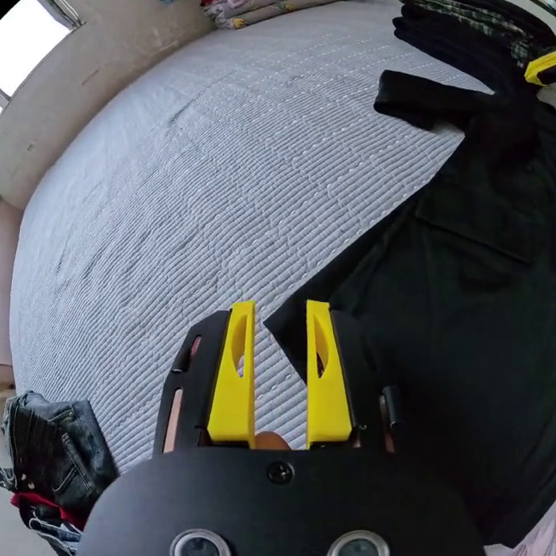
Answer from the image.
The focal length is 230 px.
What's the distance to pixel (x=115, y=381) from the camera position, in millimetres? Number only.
280
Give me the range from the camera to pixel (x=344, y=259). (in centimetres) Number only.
23
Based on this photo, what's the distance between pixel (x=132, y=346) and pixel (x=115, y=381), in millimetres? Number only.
73
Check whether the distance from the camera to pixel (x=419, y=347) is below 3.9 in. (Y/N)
N
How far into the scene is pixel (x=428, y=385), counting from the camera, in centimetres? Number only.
17
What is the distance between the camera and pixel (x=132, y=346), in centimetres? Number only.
29
